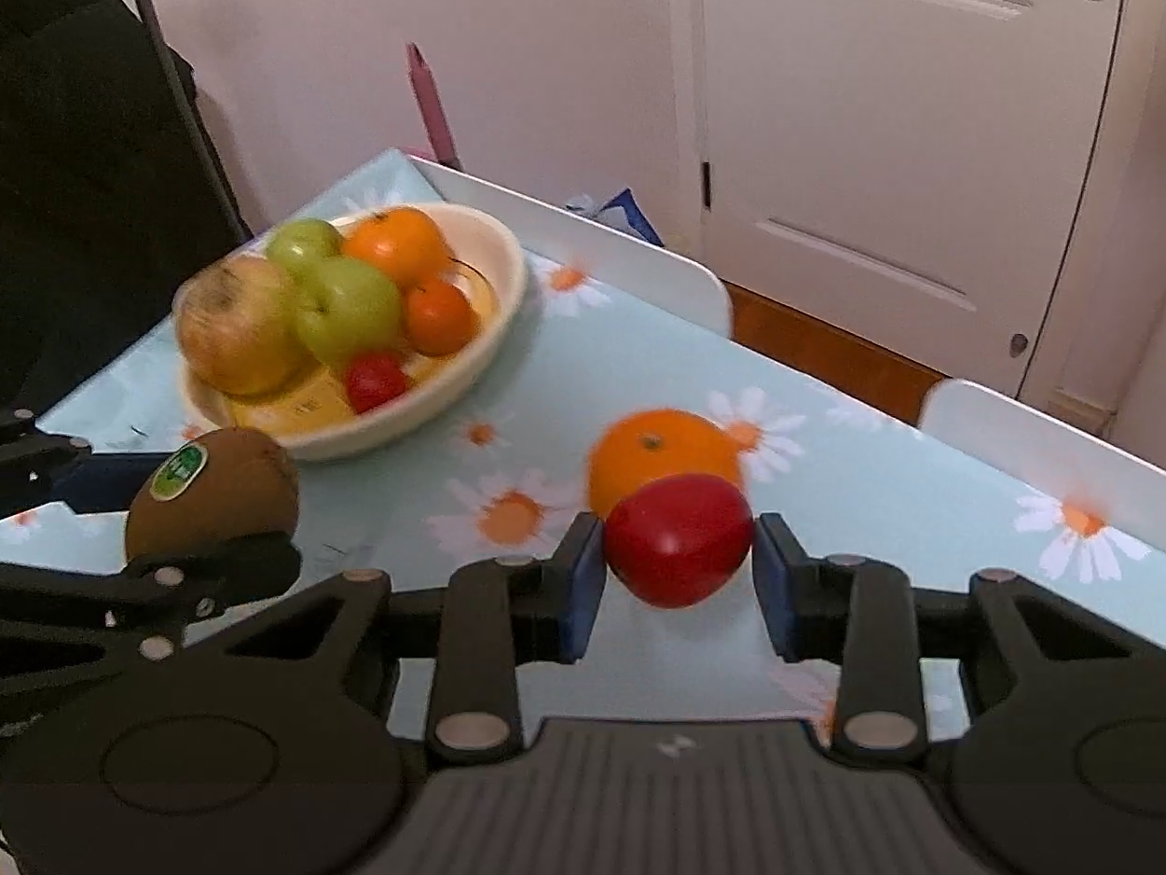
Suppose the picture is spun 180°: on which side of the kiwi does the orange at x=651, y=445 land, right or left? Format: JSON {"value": "left"}
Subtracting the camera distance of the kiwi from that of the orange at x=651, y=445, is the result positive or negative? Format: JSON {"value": "positive"}
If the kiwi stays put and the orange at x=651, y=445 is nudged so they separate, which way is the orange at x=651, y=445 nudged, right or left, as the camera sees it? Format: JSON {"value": "right"}
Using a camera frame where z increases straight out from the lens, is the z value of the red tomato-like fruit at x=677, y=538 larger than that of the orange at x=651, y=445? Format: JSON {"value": "no"}
